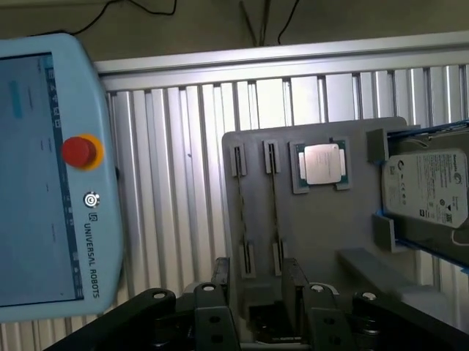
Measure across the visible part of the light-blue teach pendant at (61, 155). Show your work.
True size ≈ 29.6 cm
Opposite edges: (61, 34), (61, 316)
Size in pixels = 316 - 34 = 282 px
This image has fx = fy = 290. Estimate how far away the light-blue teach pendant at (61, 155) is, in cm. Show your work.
Depth = focal length * true size / size in pixels = 290 * 29.6 / 282 = 30.4 cm
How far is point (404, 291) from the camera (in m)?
0.196
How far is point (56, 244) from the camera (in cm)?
30.5
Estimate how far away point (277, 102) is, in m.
0.329
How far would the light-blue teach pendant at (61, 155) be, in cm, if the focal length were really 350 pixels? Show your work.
Depth = focal length * true size / size in pixels = 350 * 29.6 / 282 = 36.7 cm
